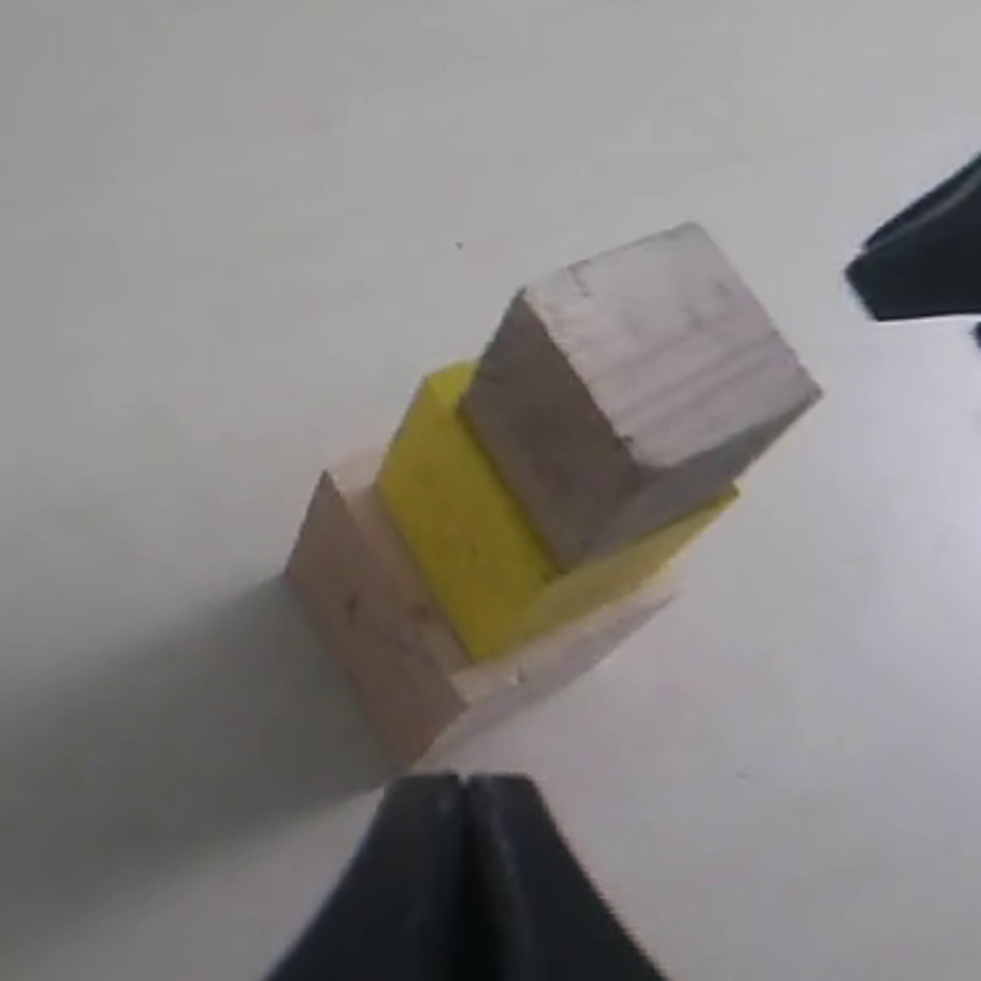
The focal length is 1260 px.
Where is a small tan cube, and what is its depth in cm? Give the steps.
Location: (634, 382)
Opposite edges: (498, 470), (760, 306)
Span in the image = sqrt((760 - 498)**2 + (470 - 306)**2) = 309 px
Real span ~ 6.7 cm
Distance = focal length * real span / span in the image = 1260 * 6.7 / 309 = 27.3 cm
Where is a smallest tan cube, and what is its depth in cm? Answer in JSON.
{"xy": [428, 699], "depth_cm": 35.3}
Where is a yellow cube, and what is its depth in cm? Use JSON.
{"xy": [503, 590], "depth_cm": 30.9}
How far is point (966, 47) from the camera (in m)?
0.62
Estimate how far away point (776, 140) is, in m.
0.56
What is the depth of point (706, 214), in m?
0.54
